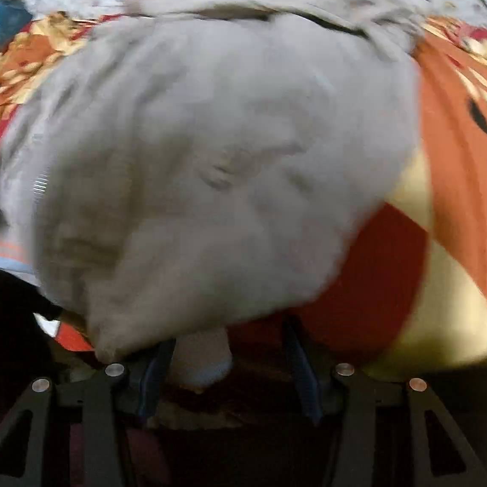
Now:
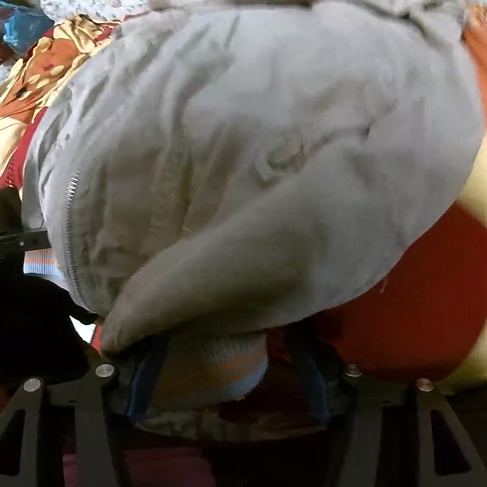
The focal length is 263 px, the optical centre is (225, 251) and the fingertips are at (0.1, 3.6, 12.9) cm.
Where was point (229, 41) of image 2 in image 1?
[187, 53]
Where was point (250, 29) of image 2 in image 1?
[207, 41]
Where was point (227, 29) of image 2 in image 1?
[187, 41]
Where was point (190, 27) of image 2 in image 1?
[155, 36]
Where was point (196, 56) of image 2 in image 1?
[156, 66]
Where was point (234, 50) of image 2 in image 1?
[191, 62]
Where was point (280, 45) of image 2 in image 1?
[233, 59]
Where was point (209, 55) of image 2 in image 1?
[168, 65]
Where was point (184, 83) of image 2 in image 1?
[144, 90]
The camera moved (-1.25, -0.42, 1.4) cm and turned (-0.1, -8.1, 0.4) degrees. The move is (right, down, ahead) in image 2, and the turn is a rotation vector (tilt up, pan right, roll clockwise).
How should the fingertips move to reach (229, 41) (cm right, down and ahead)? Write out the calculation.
Match in image 1: (187, 53)
Lens distortion: too large to triangulate
Depth ~ 12.6 cm
Right of the camera ~ 0.2 cm
Down from the camera ~ -13.2 cm
Offset = (right, down, depth) - fingertips = (0.2, -13.2, 12.6) - (0.1, 3.6, 12.9) = (0.1, -16.8, -0.3) cm
Between the fingers? no
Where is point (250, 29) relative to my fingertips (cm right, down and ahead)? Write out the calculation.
Match in image 1: (207, 41)
Lens distortion: too large to triangulate
Depth ~ 12.4 cm
Right of the camera ~ 1.6 cm
Down from the camera ~ -14.4 cm
Offset = (right, down, depth) - fingertips = (1.6, -14.4, 12.4) - (0.1, 3.6, 12.9) = (1.5, -18.0, -0.5) cm
Between the fingers? no
